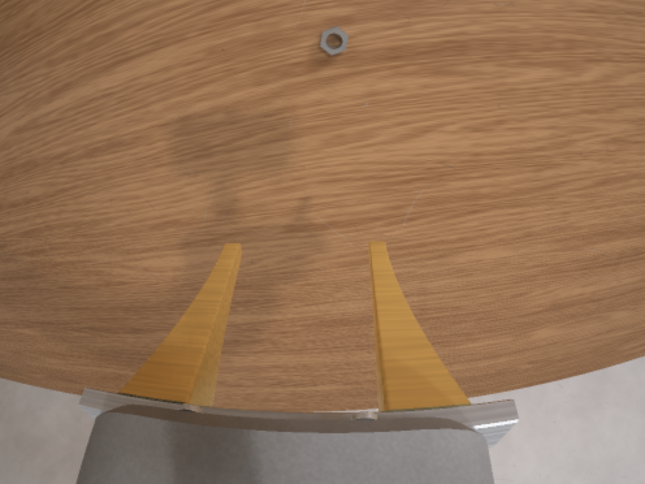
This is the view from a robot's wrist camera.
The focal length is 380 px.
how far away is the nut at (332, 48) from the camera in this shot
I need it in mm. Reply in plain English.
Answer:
The depth at the nut at (332, 48) is 217 mm.
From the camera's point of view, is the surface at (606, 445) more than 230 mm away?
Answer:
Yes
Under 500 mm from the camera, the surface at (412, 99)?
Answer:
Yes
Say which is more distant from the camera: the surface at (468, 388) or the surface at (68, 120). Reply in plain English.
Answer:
Looking at the surface at (468, 388) and the surface at (68, 120), the one further back is the surface at (468, 388).
